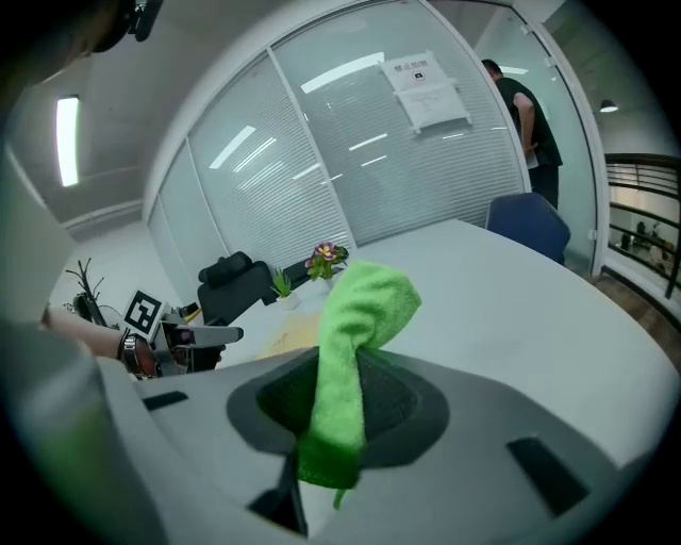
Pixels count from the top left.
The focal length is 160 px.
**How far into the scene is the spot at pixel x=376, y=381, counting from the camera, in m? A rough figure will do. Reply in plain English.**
From where the picture was taken, the spot at pixel x=376, y=381 is about 0.08 m away.

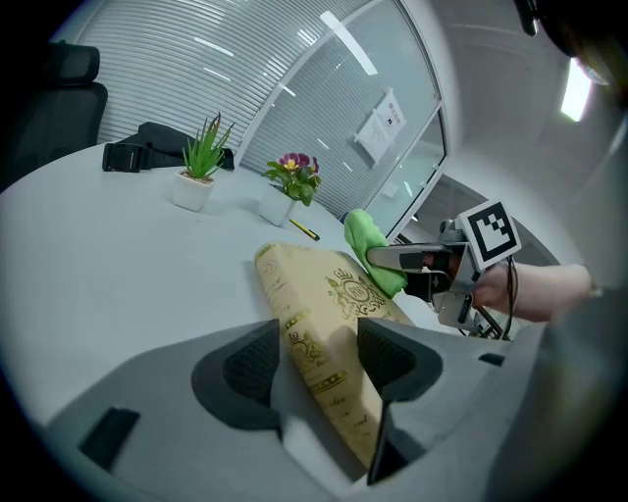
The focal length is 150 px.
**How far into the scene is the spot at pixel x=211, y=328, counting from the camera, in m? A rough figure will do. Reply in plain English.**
From where the picture was taken, the spot at pixel x=211, y=328 is about 0.09 m away.

